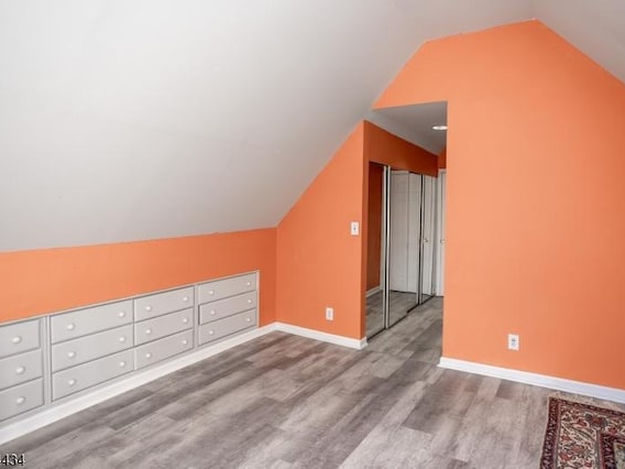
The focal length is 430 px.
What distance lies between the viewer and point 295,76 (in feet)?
9.49

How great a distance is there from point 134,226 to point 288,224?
5.80 ft

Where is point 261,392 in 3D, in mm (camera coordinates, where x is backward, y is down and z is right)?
(-3138, 1160, -376)

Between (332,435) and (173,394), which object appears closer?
(332,435)

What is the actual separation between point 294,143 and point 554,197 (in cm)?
206

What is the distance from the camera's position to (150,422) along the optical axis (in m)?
2.70

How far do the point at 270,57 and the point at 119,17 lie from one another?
98 cm

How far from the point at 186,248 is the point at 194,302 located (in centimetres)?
48

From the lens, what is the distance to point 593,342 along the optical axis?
306cm

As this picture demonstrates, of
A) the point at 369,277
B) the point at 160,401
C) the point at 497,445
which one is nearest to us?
the point at 497,445

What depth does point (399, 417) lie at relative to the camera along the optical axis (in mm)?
2774

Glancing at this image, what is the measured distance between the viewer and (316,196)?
428 centimetres

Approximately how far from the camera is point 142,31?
193 cm

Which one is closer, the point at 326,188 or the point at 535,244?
the point at 535,244

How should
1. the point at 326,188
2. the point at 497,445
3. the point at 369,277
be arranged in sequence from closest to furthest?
the point at 497,445, the point at 326,188, the point at 369,277

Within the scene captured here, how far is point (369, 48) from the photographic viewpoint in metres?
3.15

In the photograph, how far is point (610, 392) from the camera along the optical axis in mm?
3010

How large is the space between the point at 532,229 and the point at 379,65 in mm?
1754

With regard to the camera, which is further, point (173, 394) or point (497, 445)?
point (173, 394)

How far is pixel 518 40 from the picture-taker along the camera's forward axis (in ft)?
10.6

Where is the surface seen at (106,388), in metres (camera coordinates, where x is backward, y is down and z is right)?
(-3.02, 1.08, -1.45)

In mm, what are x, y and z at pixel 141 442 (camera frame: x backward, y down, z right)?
(-2480, 1200, -990)

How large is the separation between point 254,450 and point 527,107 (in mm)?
3045
